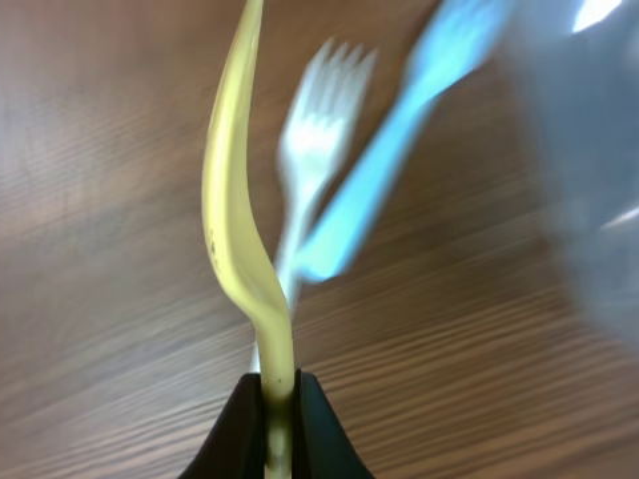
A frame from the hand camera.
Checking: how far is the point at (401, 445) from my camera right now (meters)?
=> 0.275m
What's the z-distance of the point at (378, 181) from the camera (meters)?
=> 0.220m
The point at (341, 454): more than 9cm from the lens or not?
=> Nope
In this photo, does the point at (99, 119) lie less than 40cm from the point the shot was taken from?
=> Yep
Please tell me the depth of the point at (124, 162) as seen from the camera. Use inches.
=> 7.7in
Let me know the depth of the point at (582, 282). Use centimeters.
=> 25.9cm
